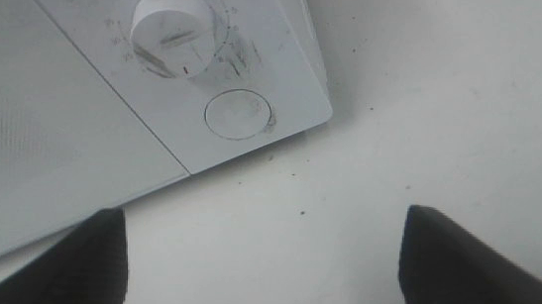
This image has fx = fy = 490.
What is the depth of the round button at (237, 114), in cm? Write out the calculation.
Physical span ≈ 3.5 cm
Edge pixels: (205, 114), (271, 114)
Apparent span = 271 − 205 = 66 px
Depth = focal length × physical span / apparent span = 490 × 3.5 / 66 = 26.0 cm
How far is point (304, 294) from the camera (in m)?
0.230
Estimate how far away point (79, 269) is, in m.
0.091
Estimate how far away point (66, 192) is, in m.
0.299
